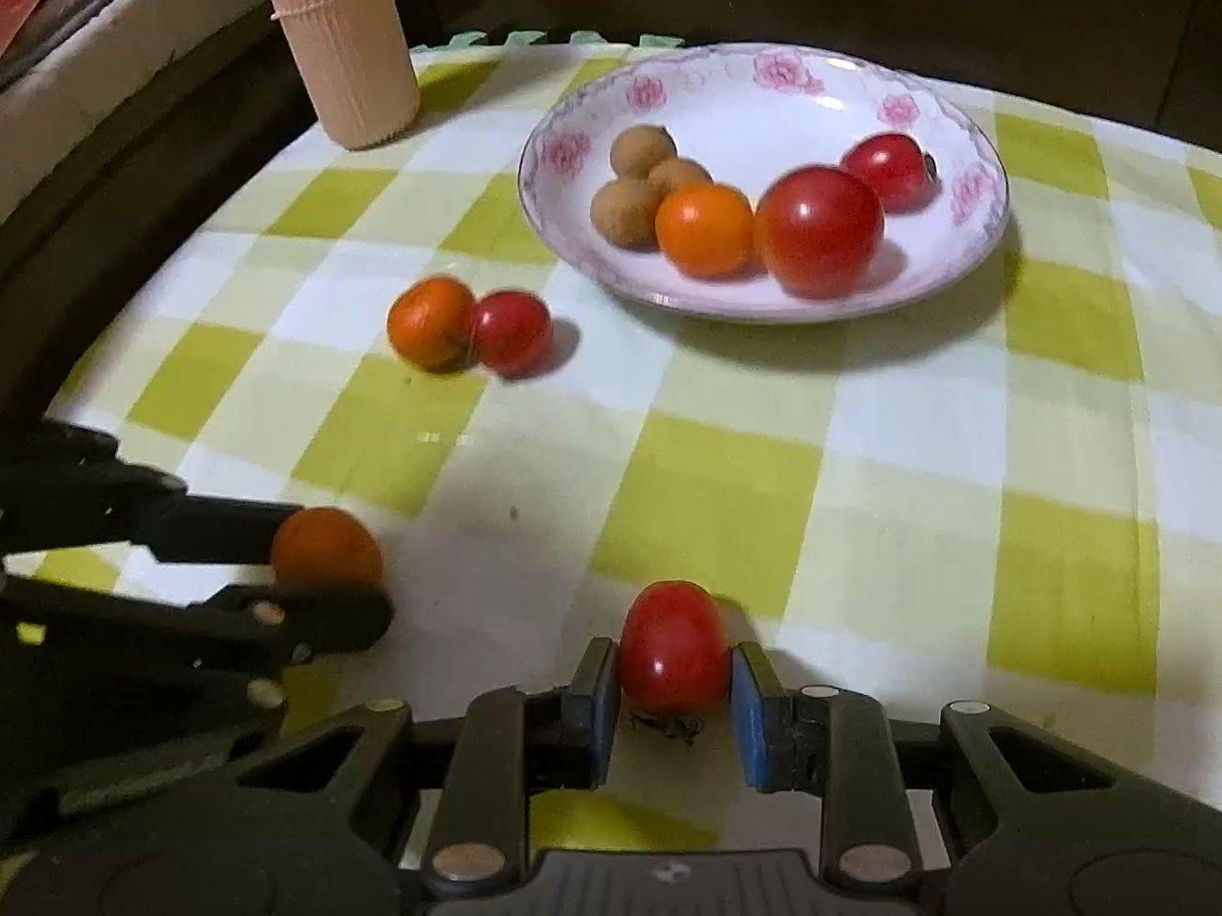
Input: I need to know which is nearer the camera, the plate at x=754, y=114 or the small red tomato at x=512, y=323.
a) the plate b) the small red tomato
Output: b
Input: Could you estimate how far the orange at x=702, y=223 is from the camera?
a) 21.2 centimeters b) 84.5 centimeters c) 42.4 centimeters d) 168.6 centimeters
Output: a
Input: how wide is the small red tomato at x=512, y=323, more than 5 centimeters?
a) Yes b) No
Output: b
